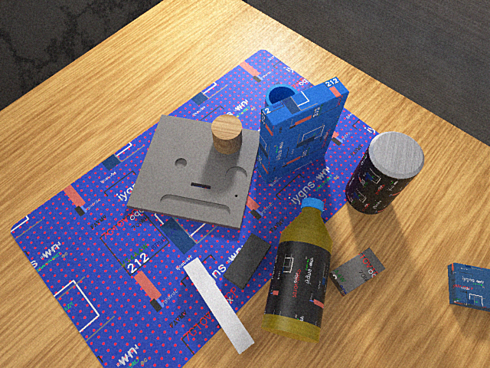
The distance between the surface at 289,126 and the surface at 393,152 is 127 mm.
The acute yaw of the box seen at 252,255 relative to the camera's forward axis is 33°.
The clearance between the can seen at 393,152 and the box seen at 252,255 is 134 mm.
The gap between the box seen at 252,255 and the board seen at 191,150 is 18 mm.
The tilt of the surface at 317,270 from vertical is 61°.
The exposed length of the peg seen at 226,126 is 41 mm.
